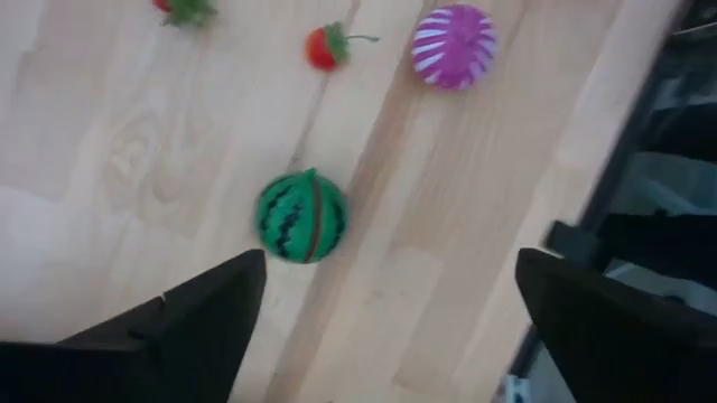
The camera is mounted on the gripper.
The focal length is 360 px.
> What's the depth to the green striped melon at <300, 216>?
8.7 in
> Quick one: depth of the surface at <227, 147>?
10.4 in
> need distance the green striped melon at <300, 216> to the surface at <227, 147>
3.5 in
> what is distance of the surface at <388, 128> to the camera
10.7 in
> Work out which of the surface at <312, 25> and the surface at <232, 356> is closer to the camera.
the surface at <232, 356>
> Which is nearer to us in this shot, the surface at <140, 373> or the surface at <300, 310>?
the surface at <140, 373>
